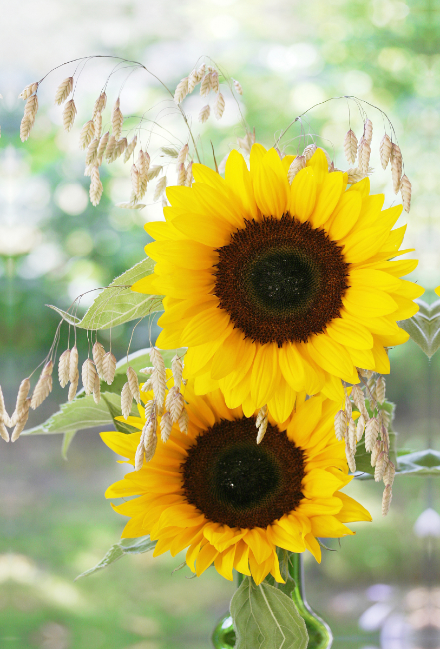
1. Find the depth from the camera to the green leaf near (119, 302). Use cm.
45.1 cm
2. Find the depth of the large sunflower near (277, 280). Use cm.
44.3 cm
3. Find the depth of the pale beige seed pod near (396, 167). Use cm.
44.4 cm
